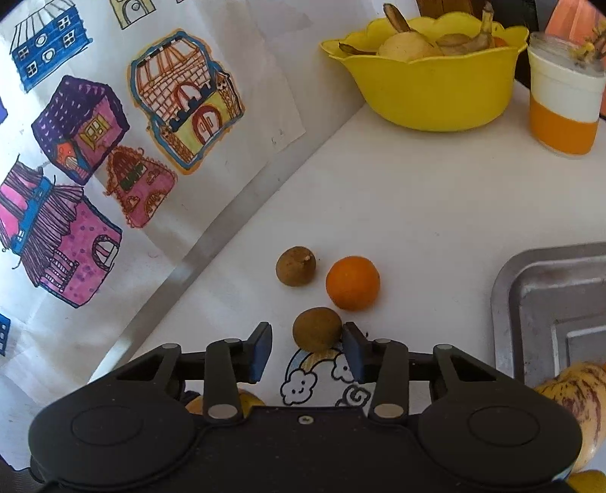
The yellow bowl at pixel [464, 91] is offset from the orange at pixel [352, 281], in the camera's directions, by 4.0 in to the right, 5.9 in up and 0.5 in forward.
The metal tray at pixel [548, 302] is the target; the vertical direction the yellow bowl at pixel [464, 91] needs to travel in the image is down.
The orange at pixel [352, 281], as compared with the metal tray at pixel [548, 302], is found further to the left in the image.
